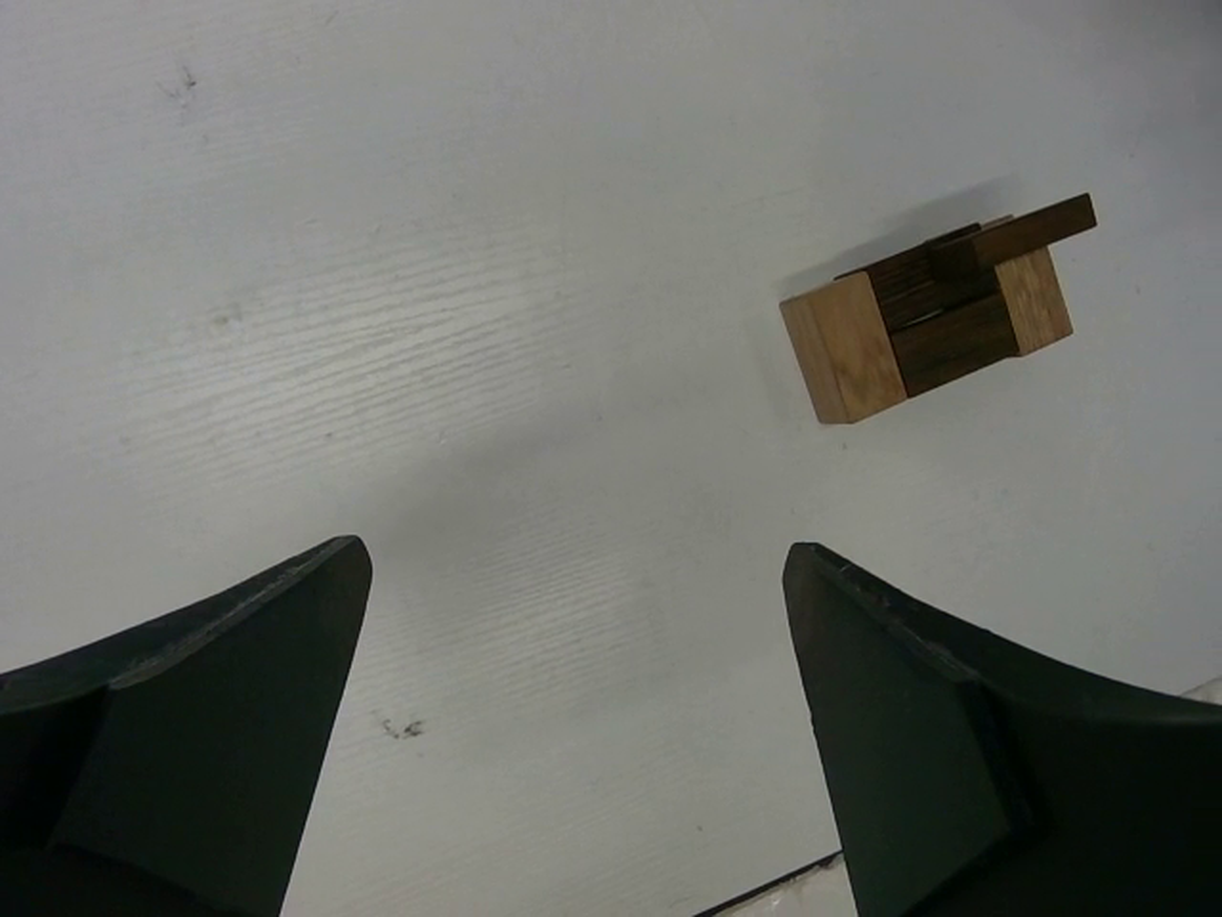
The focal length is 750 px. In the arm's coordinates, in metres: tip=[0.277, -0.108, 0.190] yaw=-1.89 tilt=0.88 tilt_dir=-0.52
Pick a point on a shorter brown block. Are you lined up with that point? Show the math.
Shorter brown block: at (837, 333)
Going straight down, the gripper lands at: (496, 497)
Error right in the image: about 0.140 m
Error up in the image: about 0.070 m
Image right, in the arm's axes = (cos(yaw), sin(yaw)) = (cos(-1.89), sin(-1.89)) = (-0.314, -0.949)
Image up, in the arm's axes = (-sin(yaw), cos(yaw)) = (0.949, -0.314)
Move = error right * image right + error up * image up = 0.140 * (-0.314, -0.949) + 0.070 * (0.949, -0.314) = (0.022, -0.155) m
Target = tip + move = (0.277, -0.108) + (0.022, -0.155) = (0.299, -0.263) m
Length of the move = sqrt(0.022^2 + (-0.155)^2) = 0.157 m
Lined up (within 0.02 m)? 0.157 >= 0.02, so no
